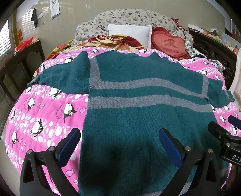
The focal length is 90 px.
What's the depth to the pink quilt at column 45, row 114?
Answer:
19.2 centimetres
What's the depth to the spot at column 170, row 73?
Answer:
25.6 centimetres
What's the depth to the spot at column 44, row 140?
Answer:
14.6 centimetres
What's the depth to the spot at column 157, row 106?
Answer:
20.9 centimetres
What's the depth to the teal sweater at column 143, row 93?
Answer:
23.3 centimetres
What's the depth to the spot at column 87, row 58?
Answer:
26.0 centimetres
